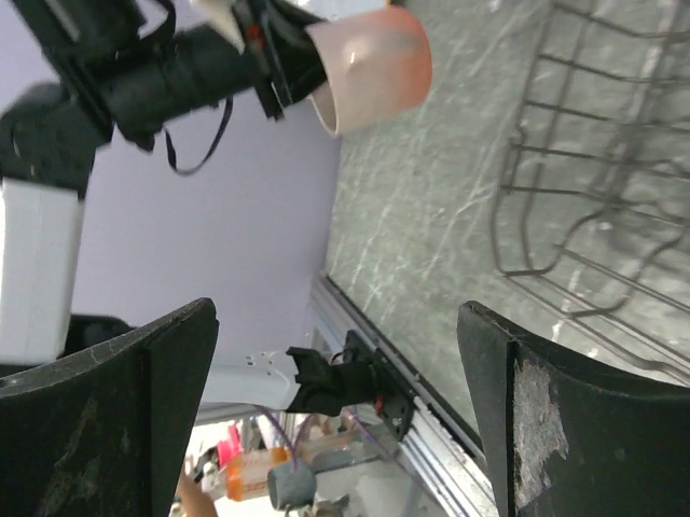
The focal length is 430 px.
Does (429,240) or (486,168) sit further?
(429,240)

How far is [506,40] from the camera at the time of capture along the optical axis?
1.365 ft

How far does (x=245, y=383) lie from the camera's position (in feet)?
1.704

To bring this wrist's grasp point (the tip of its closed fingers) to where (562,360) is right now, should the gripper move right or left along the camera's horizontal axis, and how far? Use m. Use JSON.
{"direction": "right", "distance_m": 0.047}

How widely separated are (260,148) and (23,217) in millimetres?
454

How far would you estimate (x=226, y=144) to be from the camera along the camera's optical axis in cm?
71.3

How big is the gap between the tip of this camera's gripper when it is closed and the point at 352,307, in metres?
0.582

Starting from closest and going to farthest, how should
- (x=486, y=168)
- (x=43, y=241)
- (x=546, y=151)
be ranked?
(x=43, y=241)
(x=546, y=151)
(x=486, y=168)

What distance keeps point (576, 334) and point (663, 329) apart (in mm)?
68

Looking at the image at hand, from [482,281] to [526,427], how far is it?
37.1 centimetres

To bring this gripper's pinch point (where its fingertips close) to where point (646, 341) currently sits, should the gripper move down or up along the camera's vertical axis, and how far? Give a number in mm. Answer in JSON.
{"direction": "down", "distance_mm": 46}

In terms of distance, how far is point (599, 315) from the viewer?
1.094 ft

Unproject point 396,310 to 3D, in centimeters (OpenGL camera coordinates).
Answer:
(6.1, -7.9, -60.4)

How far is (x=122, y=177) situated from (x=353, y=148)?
1.230ft

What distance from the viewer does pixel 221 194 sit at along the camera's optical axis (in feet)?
2.429

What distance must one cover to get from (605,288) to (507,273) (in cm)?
10.0

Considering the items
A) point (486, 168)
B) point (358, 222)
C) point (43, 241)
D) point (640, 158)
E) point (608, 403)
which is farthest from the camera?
point (358, 222)

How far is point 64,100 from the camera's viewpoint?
0.296 metres

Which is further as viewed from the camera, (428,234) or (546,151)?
(428,234)

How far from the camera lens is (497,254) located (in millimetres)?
430

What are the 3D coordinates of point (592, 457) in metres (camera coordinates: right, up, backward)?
(0.039, -0.033, -0.069)

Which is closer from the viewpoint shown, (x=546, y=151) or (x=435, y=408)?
(x=546, y=151)

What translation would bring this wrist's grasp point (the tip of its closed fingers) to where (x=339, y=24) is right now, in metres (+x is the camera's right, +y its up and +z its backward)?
(-0.008, 0.195, -0.174)

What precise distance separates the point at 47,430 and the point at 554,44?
43.3cm

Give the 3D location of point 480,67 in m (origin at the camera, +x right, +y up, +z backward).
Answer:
(0.136, 0.201, -0.449)

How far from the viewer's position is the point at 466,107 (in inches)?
18.45

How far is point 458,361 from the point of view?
0.484m
